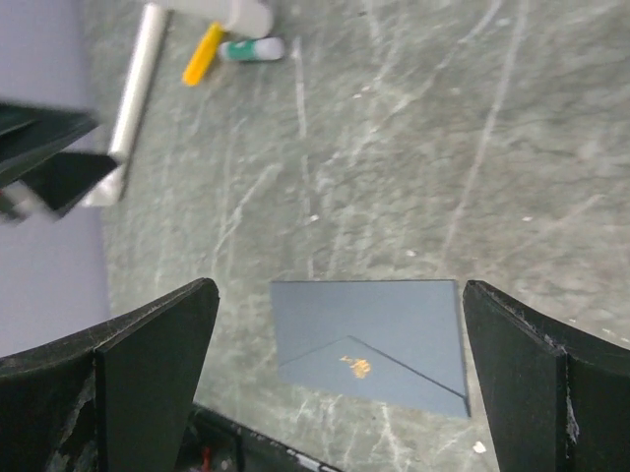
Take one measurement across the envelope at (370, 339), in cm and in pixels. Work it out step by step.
True span ~ 11.0 cm
Edges: (370, 281), (370, 398)
Span in pixels = 398 - 281 = 117 px
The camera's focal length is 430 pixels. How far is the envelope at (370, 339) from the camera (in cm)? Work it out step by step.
Distance from the camera = focal length * true span / span in pixels = 430 * 11.0 / 117 = 40.4 cm
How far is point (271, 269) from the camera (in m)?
0.468
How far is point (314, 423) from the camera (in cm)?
44.6
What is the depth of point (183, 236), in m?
0.573
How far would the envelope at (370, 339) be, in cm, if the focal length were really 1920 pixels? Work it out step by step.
Distance from the camera = focal length * true span / span in pixels = 1920 * 11.0 / 117 = 180.5 cm
